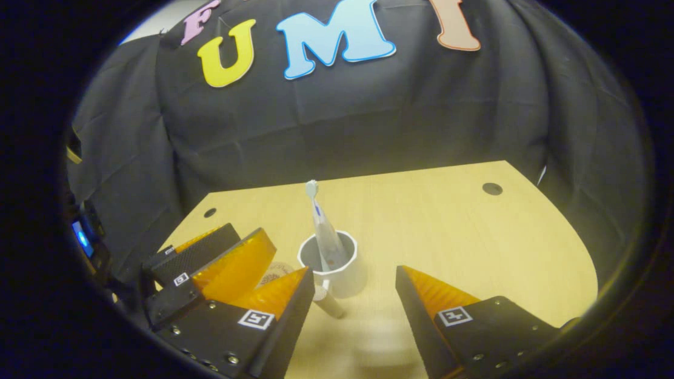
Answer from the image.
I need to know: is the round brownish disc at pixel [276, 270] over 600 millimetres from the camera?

no

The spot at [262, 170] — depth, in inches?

roughly 27.5 inches

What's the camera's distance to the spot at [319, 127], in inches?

roughly 22.1 inches

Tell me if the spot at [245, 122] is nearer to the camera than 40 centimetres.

no

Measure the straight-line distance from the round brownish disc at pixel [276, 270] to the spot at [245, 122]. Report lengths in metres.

roughly 0.574 metres

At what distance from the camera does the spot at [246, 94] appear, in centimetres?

roughly 55.6 centimetres

